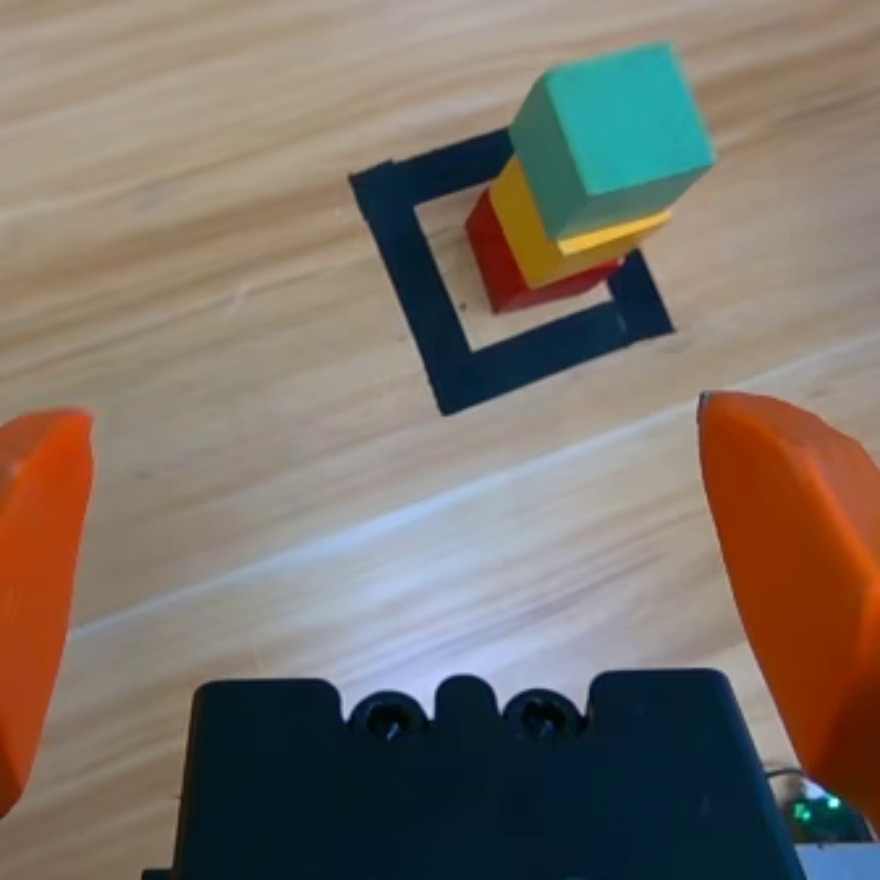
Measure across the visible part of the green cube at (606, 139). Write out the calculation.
True size ≈ 5.2 cm
Edge pixels: (523, 173), (694, 105)
Size in the image = √((694 - 523)² + (173 - 105)²) = 184 px
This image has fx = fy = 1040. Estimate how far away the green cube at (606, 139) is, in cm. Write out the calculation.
Distance from the camera = focal length × true size / size in the image = 1040 × 5.2 / 184 = 29.4 cm
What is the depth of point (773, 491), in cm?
11.9
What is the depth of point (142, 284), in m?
0.39
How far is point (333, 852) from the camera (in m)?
0.07
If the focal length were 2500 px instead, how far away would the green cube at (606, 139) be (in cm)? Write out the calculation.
Distance from the camera = focal length × true size / size in the image = 2500 × 5.2 / 184 = 70.7 cm
